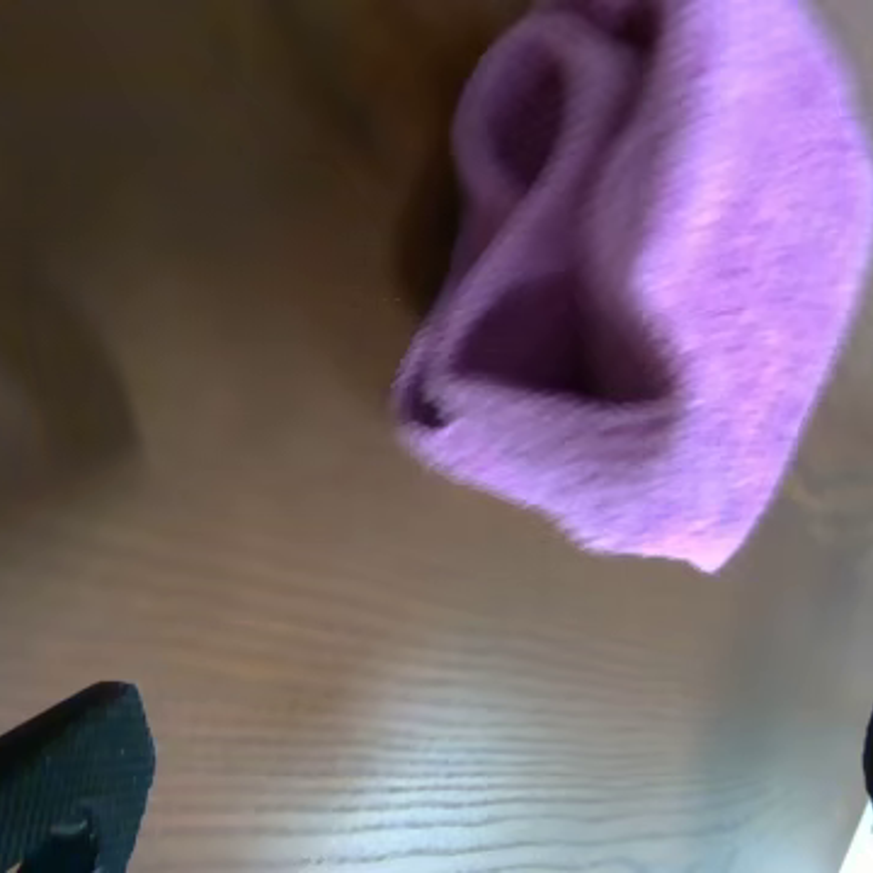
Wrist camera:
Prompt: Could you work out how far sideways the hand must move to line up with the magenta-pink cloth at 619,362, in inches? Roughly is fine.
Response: 1 inch to the right

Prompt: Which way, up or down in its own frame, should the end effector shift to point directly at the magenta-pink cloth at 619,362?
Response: up

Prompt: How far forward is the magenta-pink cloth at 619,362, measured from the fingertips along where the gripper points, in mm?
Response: approx. 64 millimeters

